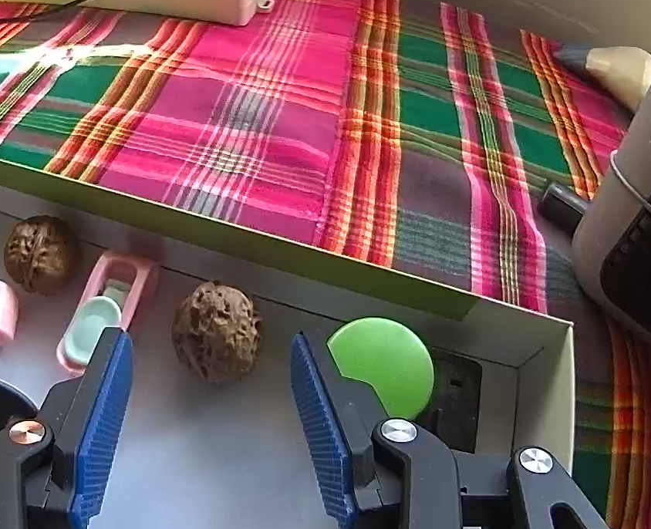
Query: Which is at a greater distance from the camera, the surface at 548,203 or the surface at 456,79?
Result: surface at 456,79
Query: Is the surface at 176,192 less than 400 millimetres out from the lens?
Result: Yes.
Query: Who's farther from the camera here, the surface at 571,106 or the surface at 231,199?
Result: surface at 571,106
Query: Is it the surface at 496,160 or the surface at 171,351 that's closer to the camera?
Result: surface at 171,351
